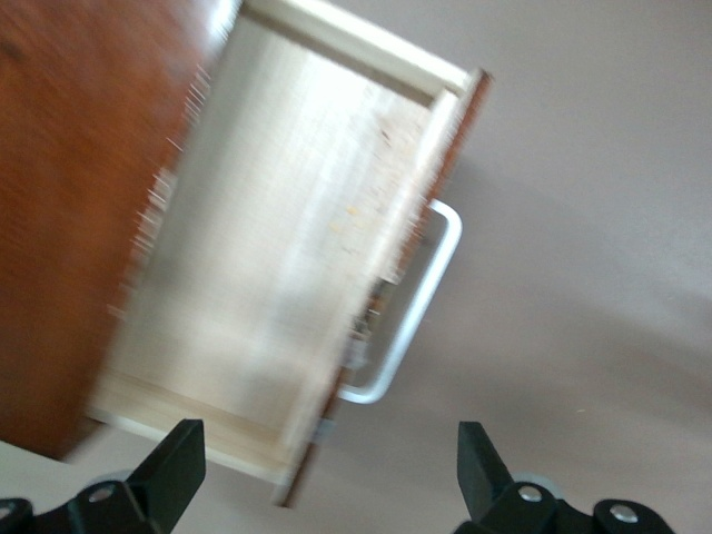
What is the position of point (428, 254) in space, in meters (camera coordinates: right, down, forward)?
(0.074, -0.019, 0.462)

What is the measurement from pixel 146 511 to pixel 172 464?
0.048 ft

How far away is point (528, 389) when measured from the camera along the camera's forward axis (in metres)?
0.488

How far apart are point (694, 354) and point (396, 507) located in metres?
0.385

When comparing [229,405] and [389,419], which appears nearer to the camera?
[229,405]

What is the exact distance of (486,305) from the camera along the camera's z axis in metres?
0.471

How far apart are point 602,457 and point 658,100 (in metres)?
0.399

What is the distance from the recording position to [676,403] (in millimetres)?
489

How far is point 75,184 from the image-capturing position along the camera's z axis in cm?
24.6

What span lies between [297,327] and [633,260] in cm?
36.5

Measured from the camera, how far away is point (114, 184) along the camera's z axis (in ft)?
0.806

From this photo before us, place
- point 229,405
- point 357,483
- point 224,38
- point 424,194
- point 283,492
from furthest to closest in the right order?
point 357,483, point 229,405, point 283,492, point 424,194, point 224,38

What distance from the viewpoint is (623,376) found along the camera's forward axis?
0.484 m

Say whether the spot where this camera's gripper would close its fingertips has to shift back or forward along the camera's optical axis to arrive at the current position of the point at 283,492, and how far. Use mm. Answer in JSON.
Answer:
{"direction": "forward", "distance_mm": 151}

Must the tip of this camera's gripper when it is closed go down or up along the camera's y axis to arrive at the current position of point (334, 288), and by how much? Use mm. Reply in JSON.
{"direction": "up", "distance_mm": 49}

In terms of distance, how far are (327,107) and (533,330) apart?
1.069 ft

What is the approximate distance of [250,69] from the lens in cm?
30.9

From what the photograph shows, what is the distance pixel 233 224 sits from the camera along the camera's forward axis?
33.7 centimetres

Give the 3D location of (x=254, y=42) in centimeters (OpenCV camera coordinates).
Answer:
(-7.5, -16.2, 30.3)

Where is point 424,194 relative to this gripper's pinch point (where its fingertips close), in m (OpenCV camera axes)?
(0.051, -0.111, 0.104)

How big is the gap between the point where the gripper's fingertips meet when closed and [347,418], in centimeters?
35.2

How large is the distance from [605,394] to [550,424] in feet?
0.233

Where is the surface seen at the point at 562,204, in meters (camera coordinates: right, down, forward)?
(0.213, -0.071, 0.450)

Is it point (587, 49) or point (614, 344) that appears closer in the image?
point (587, 49)

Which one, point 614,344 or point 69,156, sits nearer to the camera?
point 69,156

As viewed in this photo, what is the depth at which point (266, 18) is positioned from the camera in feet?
0.958

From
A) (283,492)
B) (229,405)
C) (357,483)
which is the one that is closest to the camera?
(283,492)
